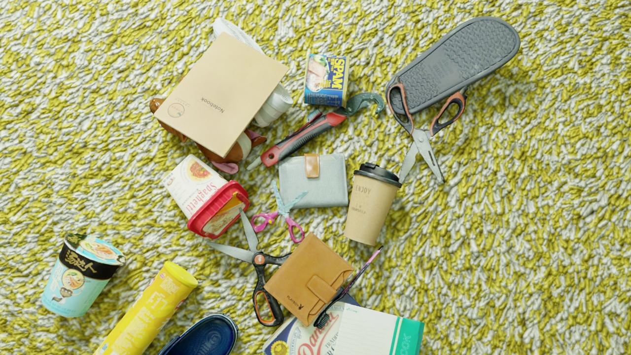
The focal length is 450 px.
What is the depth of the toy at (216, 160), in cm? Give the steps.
Edges: (150, 99), (261, 143)
Real size across the view ≈ 22.1 cm
Apparent size = sqrt((261 - 150)^2 + (143 - 99)^2) = 119 px
Depth = focal length * real size / apparent size = 450 * 22.1 / 119 = 83.6 cm
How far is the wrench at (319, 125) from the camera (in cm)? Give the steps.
Edges: (255, 162), (382, 98)
Real size across the view ≈ 27.8 cm
Apparent size = sqrt((382 - 255)^2 + (162 - 98)^2) = 142 px
Depth = focal length * real size / apparent size = 450 * 27.8 / 142 = 88.1 cm
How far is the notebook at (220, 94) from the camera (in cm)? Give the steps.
Edges: (252, 48), (187, 137)
Real size across the view ≈ 19.3 cm
Apparent size = sqrt((252 - 187)^2 + (137 - 48)^2) = 110 px
Depth = focal length * real size / apparent size = 450 * 19.3 / 110 = 79.0 cm
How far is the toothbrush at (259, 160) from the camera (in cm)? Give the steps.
Edges: (250, 170), (320, 111)
Real size across the view ≈ 18.0 cm
Apparent size = sqrt((320 - 250)^2 + (170 - 111)^2) = 92 px
Depth = focal length * real size / apparent size = 450 * 18.0 / 92 = 88.0 cm
